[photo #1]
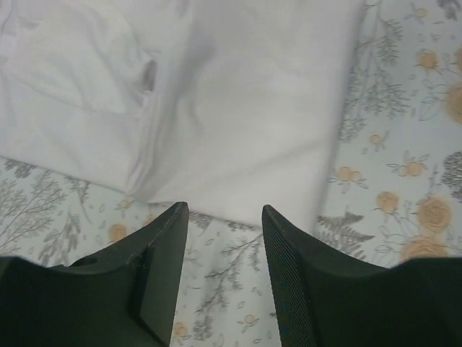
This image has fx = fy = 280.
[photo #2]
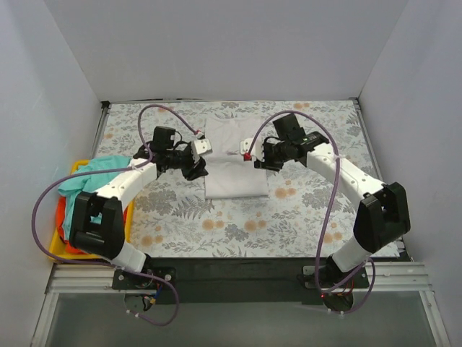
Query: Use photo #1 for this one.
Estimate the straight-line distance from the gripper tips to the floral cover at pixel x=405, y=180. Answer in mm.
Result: 193 mm
